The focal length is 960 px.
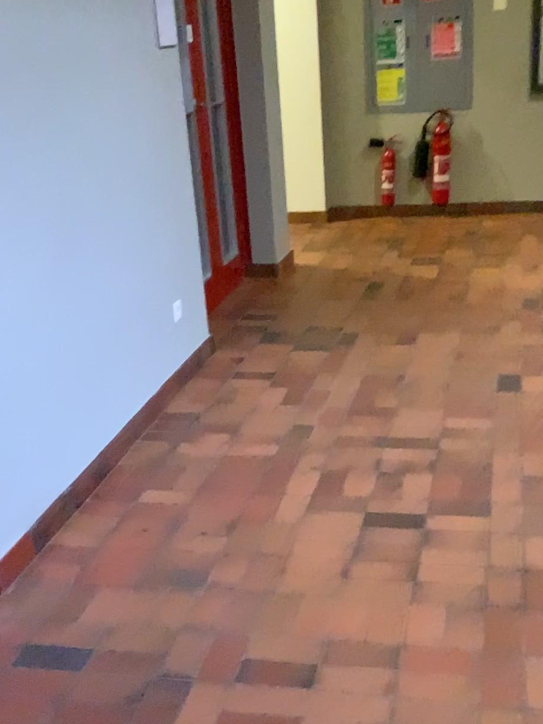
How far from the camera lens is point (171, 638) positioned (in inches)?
98.8

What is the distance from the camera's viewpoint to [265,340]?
4.83 metres

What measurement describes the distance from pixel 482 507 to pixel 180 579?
1.01 m

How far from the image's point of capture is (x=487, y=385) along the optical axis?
4.06 meters

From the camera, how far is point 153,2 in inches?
156

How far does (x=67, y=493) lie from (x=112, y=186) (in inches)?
44.8

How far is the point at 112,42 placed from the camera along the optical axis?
3.61 meters

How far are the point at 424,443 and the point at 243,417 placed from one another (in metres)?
0.78

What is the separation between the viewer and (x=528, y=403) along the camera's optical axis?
3.85 m

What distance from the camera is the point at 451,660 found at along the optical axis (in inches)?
91.6

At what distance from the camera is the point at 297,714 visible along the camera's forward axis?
2.18 m

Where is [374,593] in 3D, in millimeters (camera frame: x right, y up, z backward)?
(288, -647, -2637)

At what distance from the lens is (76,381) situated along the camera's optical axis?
331 centimetres

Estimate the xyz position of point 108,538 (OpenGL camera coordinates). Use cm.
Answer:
(-52, -56, -303)

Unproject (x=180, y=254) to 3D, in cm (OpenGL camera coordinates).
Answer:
(-40, 47, -427)
